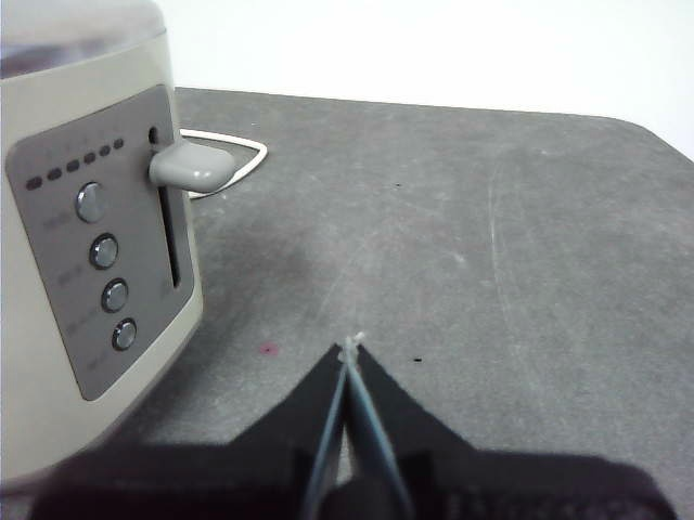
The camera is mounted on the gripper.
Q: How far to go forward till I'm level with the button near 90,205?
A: 5.1 centimeters
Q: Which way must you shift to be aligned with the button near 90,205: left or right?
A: left
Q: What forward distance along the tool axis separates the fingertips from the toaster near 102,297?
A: 5.4 centimeters
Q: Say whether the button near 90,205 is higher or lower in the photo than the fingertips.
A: higher
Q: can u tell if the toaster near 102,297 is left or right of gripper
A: left
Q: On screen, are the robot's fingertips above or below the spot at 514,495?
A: above
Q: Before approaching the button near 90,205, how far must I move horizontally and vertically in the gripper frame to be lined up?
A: left: 9.2 centimeters, then up: 2.8 centimeters
